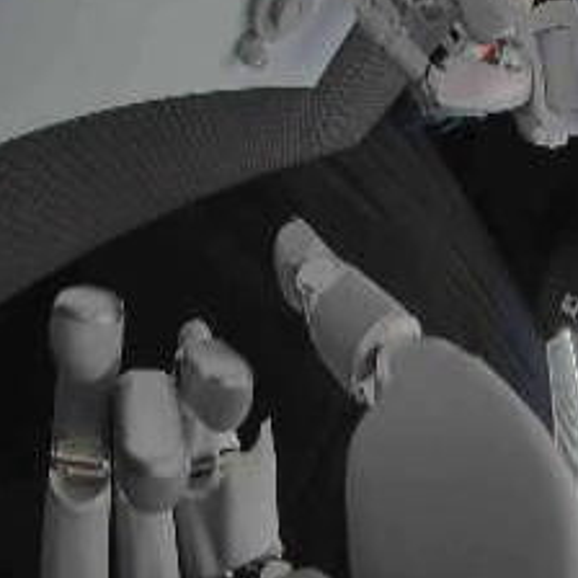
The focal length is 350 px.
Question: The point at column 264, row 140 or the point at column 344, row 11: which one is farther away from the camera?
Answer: point at column 264, row 140

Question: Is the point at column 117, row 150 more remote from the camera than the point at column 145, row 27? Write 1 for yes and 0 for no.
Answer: 1

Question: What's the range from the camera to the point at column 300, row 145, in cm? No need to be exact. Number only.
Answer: 52

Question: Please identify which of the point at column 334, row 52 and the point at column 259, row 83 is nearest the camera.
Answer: point at column 259, row 83

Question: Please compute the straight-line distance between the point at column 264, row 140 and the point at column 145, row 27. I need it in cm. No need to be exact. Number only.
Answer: 25

